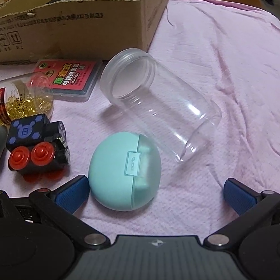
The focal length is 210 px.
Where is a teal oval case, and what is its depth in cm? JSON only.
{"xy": [122, 171], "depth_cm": 13.2}
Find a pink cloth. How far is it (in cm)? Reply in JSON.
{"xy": [248, 78], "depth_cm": 20.6}
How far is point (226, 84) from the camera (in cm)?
20.1
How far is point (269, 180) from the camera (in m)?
0.148
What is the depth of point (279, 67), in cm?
23.0
